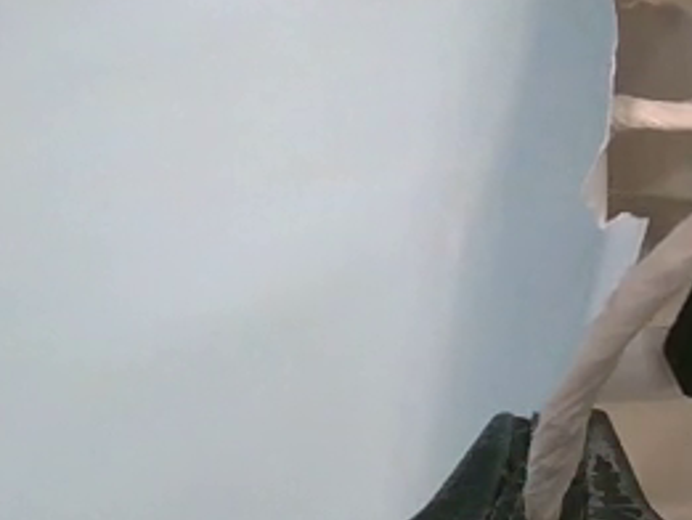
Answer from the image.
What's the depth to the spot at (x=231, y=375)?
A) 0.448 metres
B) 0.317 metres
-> B) 0.317 metres
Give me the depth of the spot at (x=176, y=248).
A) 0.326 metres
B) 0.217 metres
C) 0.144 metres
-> A) 0.326 metres
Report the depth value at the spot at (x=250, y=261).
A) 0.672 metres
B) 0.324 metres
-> B) 0.324 metres
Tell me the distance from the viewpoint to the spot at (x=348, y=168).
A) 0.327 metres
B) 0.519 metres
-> A) 0.327 metres
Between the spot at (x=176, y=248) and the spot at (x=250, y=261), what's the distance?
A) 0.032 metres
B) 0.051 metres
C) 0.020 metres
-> C) 0.020 metres
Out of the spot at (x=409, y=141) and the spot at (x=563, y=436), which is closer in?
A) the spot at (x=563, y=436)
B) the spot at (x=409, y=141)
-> A) the spot at (x=563, y=436)
